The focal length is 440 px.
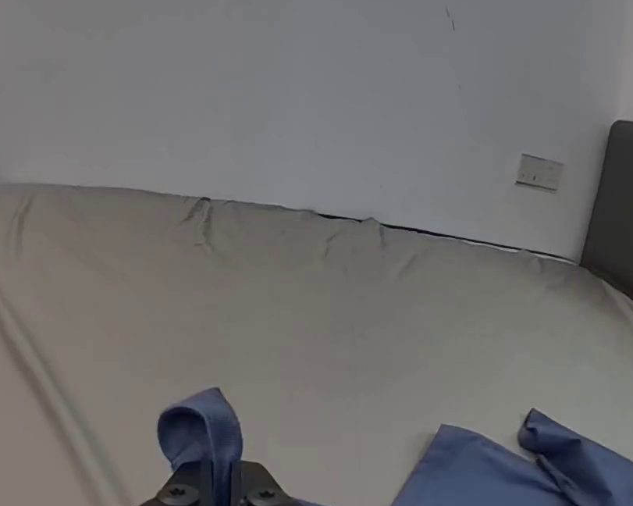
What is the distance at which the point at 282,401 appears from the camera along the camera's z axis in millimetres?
479

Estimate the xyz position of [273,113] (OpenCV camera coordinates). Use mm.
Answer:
(-110, -392, 1210)

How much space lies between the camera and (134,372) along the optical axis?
47.0cm

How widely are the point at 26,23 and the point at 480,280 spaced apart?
1.433m

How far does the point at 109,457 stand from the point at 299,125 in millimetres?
1053

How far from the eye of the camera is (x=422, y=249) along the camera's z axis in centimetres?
116.5

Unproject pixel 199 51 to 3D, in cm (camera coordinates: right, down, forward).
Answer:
(-30.3, -56.4, 112.5)

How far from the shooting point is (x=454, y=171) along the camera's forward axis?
1.320 metres

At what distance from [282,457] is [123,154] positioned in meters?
1.078

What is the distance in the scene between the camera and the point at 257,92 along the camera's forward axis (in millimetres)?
1184

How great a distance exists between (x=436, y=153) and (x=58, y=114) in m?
1.135

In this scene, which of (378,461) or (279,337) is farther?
(279,337)

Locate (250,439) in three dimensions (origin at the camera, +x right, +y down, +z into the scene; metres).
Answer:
(-0.061, 0.185, 0.412)

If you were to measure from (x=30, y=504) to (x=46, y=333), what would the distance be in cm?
28.2

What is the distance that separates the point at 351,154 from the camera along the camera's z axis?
127.2 cm

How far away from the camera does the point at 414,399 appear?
529 mm

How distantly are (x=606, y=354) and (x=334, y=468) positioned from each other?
648 mm

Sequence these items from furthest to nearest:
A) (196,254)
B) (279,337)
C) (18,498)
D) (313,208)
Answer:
1. (313,208)
2. (196,254)
3. (279,337)
4. (18,498)

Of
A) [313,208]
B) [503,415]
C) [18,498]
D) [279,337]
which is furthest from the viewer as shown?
[313,208]

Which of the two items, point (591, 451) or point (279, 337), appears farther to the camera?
point (279, 337)

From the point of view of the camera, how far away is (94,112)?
114.1 cm

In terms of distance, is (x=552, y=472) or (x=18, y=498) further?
(x=552, y=472)

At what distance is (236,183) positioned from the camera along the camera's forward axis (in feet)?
4.149
